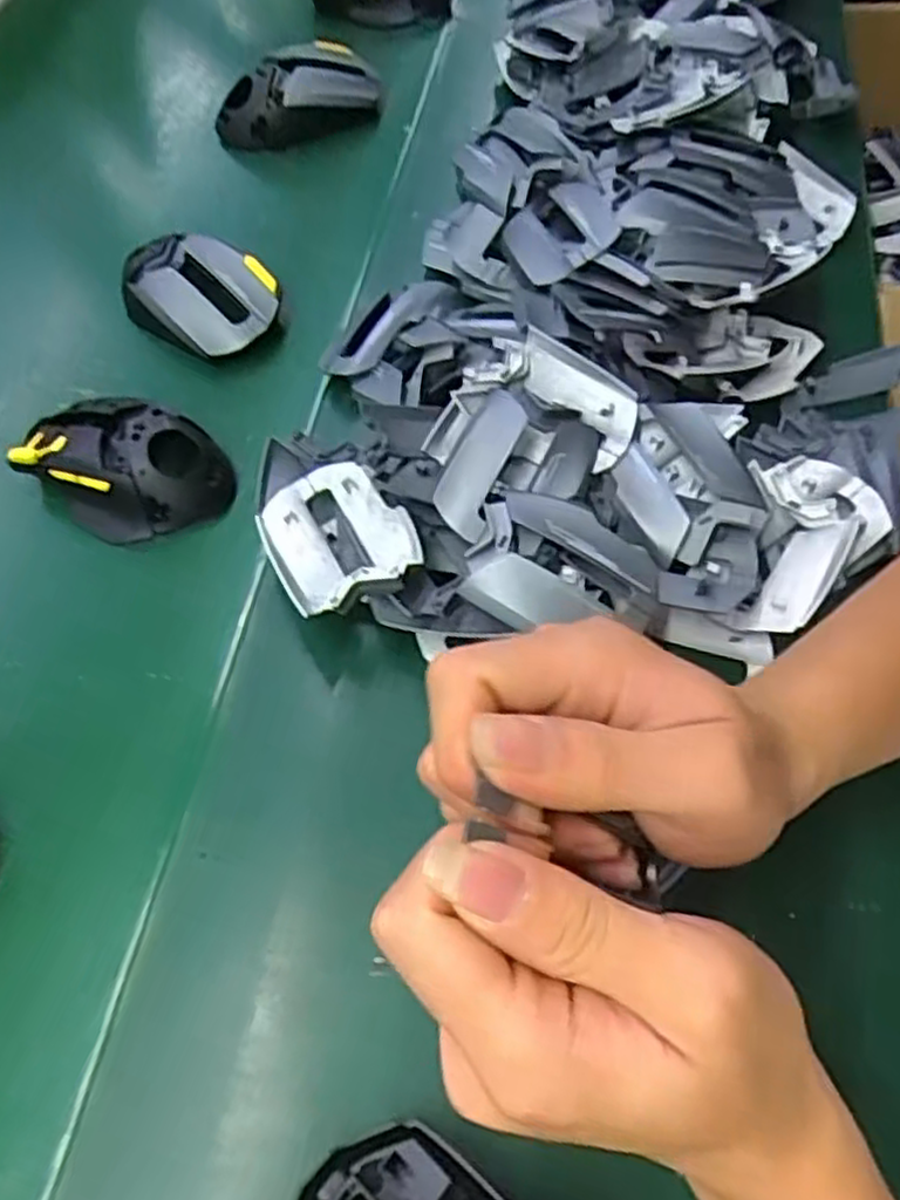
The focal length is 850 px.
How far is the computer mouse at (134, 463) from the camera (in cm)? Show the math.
Opposite edges: (7, 464), (232, 464)
Physical size ≈ 11.6 cm
Apparent size = 232 − 7 = 225 px
Depth = focal length × physical size / apparent size = 850 × 11.6 / 225 = 43.8 cm
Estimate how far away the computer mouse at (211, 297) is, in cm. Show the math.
Opposite edges: (122, 297), (281, 297)
Physical size ≈ 9.4 cm
Apparent size = 281 − 122 = 159 px
Depth = focal length × physical size / apparent size = 850 × 9.4 / 159 = 50.3 cm
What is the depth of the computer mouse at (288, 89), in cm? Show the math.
Opposite edges: (215, 129), (378, 77)
Physical size ≈ 12.3 cm
Apparent size = √((378 − 215)² + (129 − 77)²) = 171 px
Depth = focal length × physical size / apparent size = 850 × 12.3 / 171 = 61.1 cm
